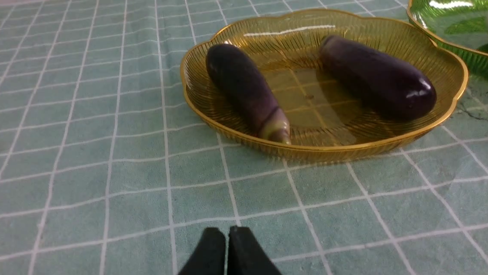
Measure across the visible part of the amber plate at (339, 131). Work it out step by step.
Real size ~ 23.8 cm
Edge pixels: (180, 64), (455, 106)
Size in the image = sqrt((455 - 180)**2 + (106 - 64)**2) = 278 px
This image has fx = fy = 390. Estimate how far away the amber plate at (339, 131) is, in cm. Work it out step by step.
Distance = focal length * real size / size in the image = 390 * 23.8 / 278 = 33.4 cm
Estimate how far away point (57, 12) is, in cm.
61.1
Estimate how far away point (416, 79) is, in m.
0.315
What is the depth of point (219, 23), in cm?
53.8
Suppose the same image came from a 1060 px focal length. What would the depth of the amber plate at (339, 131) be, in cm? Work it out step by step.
Distance = focal length * real size / size in the image = 1060 * 23.8 / 278 = 90.7 cm
